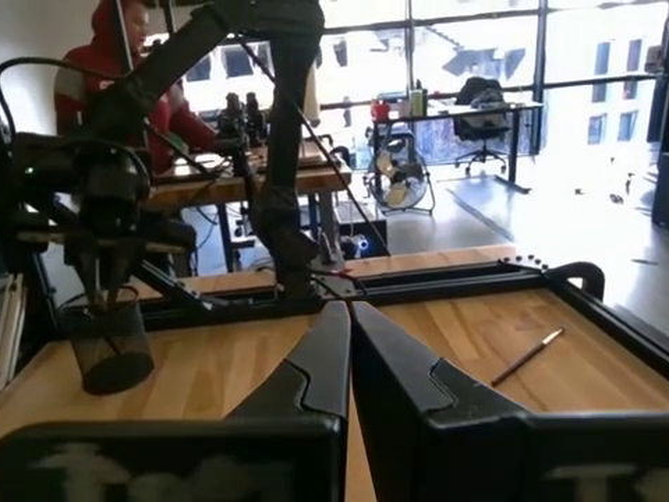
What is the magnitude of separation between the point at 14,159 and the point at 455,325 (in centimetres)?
55.8

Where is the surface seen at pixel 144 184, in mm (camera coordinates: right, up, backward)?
(-201, 70, -469)

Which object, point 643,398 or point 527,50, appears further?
point 527,50

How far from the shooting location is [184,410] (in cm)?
47.3

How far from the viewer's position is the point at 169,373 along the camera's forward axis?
539 millimetres

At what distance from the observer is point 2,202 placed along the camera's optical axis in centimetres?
55.4

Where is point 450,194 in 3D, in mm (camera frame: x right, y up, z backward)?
(1088, 532, -4332)

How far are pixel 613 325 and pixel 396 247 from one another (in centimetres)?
257.6

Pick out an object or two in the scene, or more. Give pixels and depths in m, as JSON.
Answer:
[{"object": "dark cup", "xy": [114, 346], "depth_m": 0.499}]

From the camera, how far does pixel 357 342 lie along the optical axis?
0.294 ft

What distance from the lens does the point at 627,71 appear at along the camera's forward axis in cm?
418.1

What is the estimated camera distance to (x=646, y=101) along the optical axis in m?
4.199

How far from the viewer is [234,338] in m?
0.607

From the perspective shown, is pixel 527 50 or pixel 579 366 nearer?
pixel 579 366

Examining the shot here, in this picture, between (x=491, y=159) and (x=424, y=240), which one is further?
(x=491, y=159)

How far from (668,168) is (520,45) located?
188.9 centimetres

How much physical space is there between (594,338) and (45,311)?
71.1cm

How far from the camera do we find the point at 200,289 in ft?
2.425
